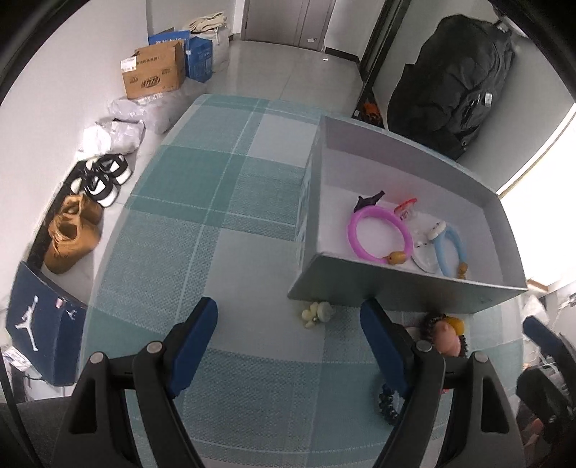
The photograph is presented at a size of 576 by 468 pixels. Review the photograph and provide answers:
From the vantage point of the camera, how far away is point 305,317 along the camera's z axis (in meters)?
0.120

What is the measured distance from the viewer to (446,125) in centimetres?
33.1

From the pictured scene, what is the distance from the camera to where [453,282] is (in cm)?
8.4

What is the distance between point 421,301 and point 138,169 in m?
0.880

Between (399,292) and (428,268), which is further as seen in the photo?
(428,268)

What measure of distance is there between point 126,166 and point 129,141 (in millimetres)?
165

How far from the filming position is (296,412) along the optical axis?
0.098 metres

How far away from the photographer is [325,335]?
122mm

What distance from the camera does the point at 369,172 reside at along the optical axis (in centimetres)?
15.4

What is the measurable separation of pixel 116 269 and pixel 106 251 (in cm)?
1.7

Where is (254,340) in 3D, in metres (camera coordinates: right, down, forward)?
(-0.018, 0.053, 0.114)

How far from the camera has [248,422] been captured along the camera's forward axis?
92mm

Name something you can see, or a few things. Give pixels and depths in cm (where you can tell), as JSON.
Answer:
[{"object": "light blue ring", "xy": [448, 248]}, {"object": "grey box", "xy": [403, 292], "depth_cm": 10.0}, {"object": "blue shoebox", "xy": [43, 328]}, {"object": "cream clip", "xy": [317, 313], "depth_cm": 12.2}, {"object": "black bow clip", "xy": [368, 200], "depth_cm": 15.4}, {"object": "pink ring", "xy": [378, 234]}]

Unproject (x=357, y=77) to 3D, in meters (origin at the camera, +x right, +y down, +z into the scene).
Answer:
(0.583, -1.396, 1.388)

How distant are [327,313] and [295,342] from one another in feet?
0.082

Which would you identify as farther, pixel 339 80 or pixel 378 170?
pixel 339 80

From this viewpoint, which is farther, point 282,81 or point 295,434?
point 282,81

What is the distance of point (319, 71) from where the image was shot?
1.296m
